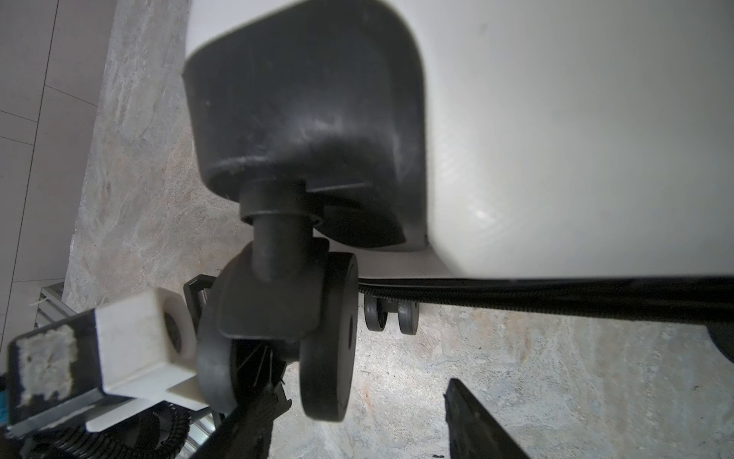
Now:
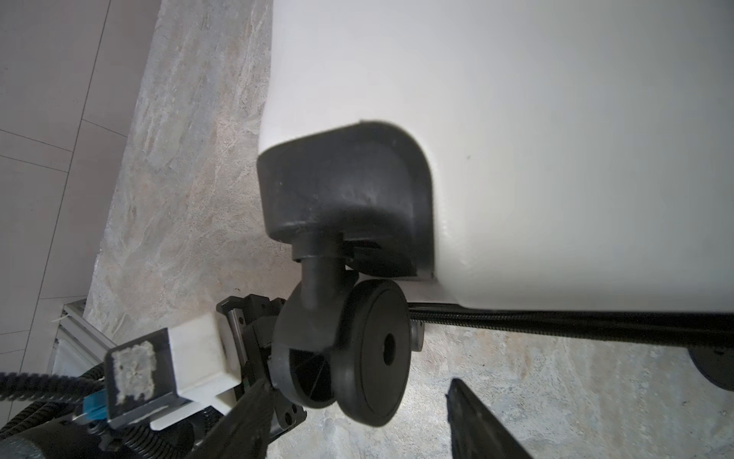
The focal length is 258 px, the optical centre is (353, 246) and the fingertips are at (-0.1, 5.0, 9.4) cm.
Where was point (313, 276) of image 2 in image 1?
[267, 240]
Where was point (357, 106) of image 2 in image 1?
out of view
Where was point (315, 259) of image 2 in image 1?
[268, 217]
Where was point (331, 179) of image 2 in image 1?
[277, 90]
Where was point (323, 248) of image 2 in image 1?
[278, 201]
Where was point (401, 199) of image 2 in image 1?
[377, 113]
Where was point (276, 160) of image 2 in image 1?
[202, 70]
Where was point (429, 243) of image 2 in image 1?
[420, 187]
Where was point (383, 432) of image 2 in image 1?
[373, 417]
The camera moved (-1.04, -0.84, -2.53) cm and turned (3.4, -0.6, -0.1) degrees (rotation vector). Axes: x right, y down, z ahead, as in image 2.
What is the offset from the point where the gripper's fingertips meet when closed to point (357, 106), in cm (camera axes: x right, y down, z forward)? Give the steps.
In image 1: out of view, so can't triangulate
Depth ≈ 8.6 cm
Right of the camera ≈ 0.1 cm
Down from the camera ≈ -4.4 cm
From the fingertips = (right, down, depth) − fingertips = (0.1, -4.4, 8.6) − (-0.1, 5.0, 9.4) = (0.2, -9.4, -0.8) cm
Between the fingers? no
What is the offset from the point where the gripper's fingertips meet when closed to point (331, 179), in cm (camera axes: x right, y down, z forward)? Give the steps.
In image 1: (277, 90)
Lens distortion: small
Corrected for the turn = (277, 90) rotated by (-3.4, 0.6, 0.1) degrees = (283, 111)
Shift in y = 111 − 179 = -68 px
Pixels from centre = 111 − 246 = -135 px
Depth = (focal length × move down − pixels from centre × move ahead) ÷ shift = (258 × (-0.84) − (-135) × (-2.53)) ÷ (-68) = (-216.72 − 341.55) ÷ (-68) = -558.27 ÷ (-68) = 8.2 cm
Right of the camera = (x − centre x) × depth ÷ focal length = (331 − 353) × 8.2 ÷ 258 = -0.7 cm
Down from the camera = (y − centre y) × depth ÷ focal length = (179 − 246) × 8.2 ÷ 258 = -2.1 cm
From the fingertips = (right, down, depth) − fingertips = (-0.7, -2.1, 8.2) − (-0.1, 5.0, 9.4) = (-0.6, -7.1, -1.2) cm
Between the fingers? no
